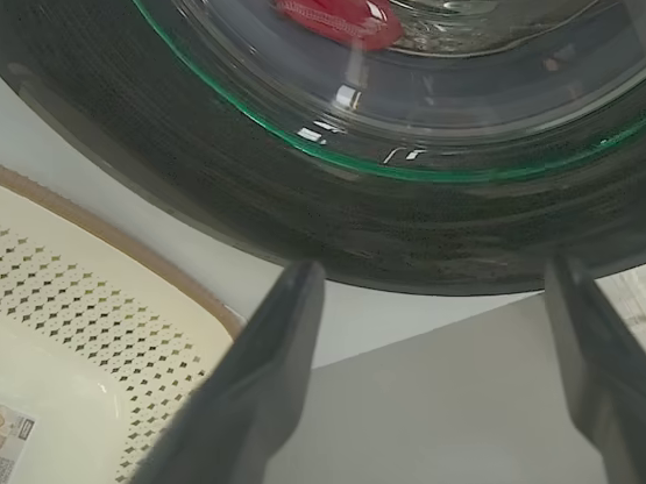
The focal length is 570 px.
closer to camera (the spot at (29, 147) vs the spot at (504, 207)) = the spot at (504, 207)
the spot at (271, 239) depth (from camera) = 14.9 in
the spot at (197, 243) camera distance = 18.2 in
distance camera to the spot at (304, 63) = 13.7 in
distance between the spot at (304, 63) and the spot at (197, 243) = 7.0 in
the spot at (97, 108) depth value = 13.5 in
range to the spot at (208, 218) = 15.0 in
